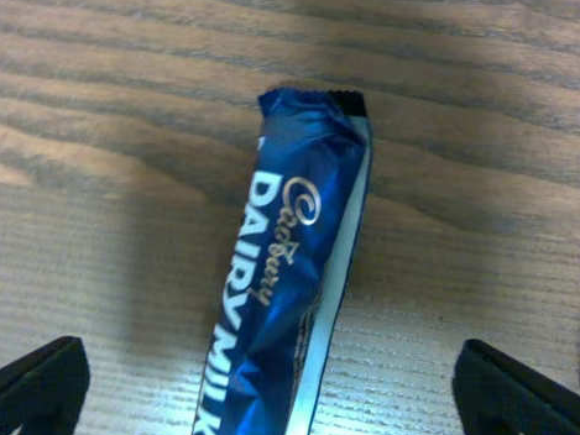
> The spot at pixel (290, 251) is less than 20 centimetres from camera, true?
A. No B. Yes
B
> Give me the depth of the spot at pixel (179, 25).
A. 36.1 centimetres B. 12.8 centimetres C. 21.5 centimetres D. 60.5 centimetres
B
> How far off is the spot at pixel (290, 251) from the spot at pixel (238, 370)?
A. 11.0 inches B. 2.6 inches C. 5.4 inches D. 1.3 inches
D
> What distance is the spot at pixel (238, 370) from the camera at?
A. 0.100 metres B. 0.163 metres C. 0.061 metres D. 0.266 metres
A
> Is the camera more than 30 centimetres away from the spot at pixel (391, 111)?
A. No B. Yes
A
